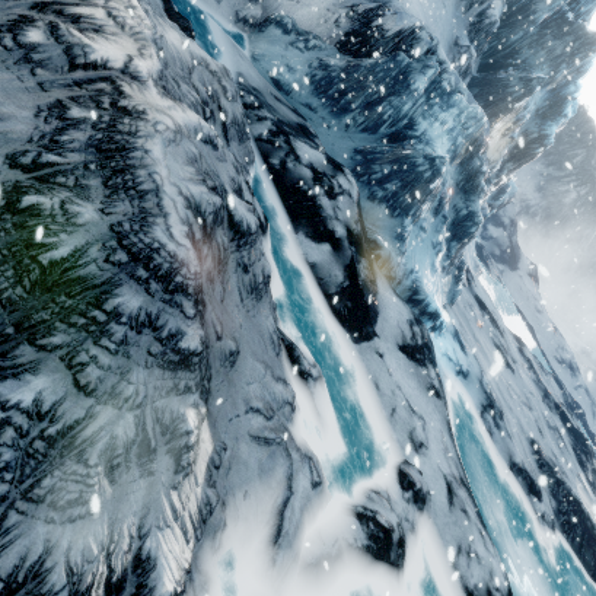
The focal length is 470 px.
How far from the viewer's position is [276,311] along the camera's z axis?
8.29 meters

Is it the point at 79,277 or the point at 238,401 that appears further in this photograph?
the point at 238,401

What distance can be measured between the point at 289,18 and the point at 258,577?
16.5m

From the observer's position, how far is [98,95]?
4943 mm

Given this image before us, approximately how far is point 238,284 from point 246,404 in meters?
1.61

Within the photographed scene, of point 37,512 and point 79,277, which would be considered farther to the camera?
point 79,277

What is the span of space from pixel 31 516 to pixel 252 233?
4.30 meters

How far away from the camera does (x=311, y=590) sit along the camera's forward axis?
611 centimetres

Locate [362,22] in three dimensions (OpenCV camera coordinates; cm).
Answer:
(237, -1021, 1648)

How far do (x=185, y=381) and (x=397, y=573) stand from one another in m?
5.38

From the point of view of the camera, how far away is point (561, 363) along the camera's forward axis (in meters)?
58.9

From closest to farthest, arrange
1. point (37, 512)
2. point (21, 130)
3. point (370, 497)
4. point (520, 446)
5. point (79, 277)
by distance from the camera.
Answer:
point (37, 512), point (79, 277), point (21, 130), point (370, 497), point (520, 446)

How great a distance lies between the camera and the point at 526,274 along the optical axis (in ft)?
212

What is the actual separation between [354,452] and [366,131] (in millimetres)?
11481

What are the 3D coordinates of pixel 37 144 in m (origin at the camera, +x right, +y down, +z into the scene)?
(-2.44, -1.44, 4.29)

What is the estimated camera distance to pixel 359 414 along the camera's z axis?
31.4ft

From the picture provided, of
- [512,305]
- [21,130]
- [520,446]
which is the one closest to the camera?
[21,130]

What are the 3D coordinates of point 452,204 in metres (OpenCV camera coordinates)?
(6.31, -3.86, 18.70)

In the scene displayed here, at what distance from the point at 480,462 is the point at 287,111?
12373 millimetres

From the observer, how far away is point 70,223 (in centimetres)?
396

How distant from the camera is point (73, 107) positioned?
4.67 meters

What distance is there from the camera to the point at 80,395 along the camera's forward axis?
3.83 meters

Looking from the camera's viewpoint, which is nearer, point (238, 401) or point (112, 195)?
point (112, 195)
